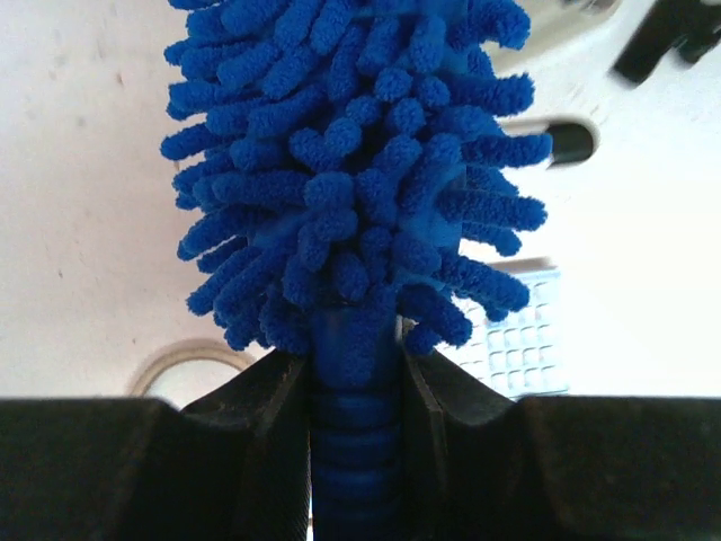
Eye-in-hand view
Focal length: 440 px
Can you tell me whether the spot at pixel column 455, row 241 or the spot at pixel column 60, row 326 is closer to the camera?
spot at pixel column 455, row 241

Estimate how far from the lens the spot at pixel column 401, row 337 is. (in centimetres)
11.2

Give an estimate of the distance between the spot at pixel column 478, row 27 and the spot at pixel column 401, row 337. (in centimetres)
7.8

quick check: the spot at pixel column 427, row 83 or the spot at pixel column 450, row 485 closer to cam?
spot at pixel column 450, row 485

